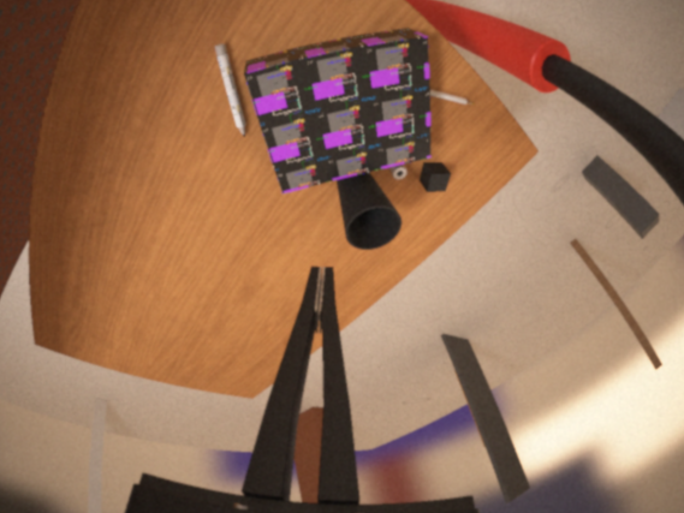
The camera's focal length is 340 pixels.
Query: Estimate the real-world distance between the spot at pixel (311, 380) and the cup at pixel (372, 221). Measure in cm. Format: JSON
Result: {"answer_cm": 233.3}
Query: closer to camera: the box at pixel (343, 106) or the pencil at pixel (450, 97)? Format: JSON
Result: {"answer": "box"}
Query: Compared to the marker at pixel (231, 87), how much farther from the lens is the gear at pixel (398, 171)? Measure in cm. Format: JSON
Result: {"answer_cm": 13.0}
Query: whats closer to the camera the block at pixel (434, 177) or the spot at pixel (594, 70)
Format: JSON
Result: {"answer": "block at pixel (434, 177)"}
